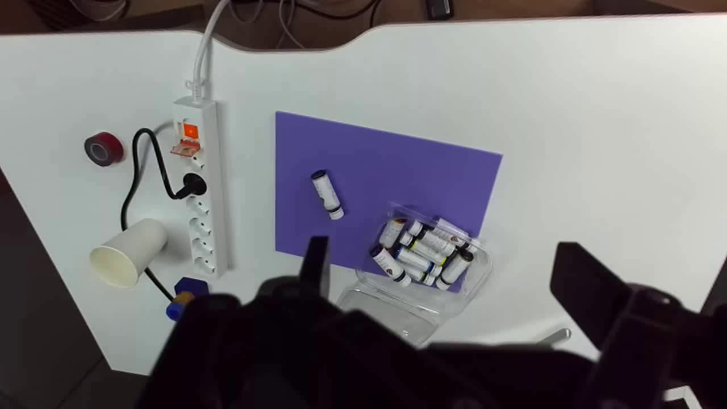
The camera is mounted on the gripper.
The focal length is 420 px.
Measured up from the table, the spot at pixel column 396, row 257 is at 3 cm.
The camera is 55 cm above the table.
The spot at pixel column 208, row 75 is 0 cm above the table.
